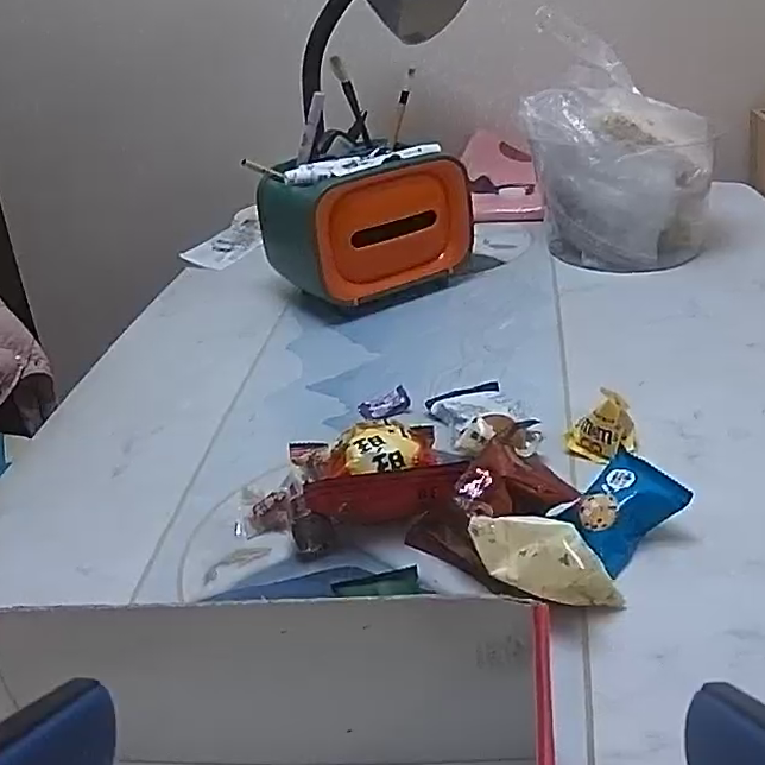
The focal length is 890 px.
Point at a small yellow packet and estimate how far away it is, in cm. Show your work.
Location: (538, 555)
Opposite edges: (472, 544), (606, 571)
Apparent span = sqrt((606 - 472)**2 + (571 - 544)**2) = 137 px
Real span ~ 7.9 cm
Distance from the camera = focal length * real span / apparent span = 890 * 7.9 / 137 = 51.3 cm
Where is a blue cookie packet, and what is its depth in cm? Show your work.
Location: (631, 495)
Opposite edges: (595, 480), (649, 532)
Apparent span = sqrt((649 - 595)**2 + (532 - 480)**2) = 75 px
Real span ~ 4.8 cm
Distance from the camera = focal length * real span / apparent span = 890 * 4.8 / 75 = 57.0 cm
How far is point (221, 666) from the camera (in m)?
0.406
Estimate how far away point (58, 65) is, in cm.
126.8
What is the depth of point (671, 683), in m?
0.460
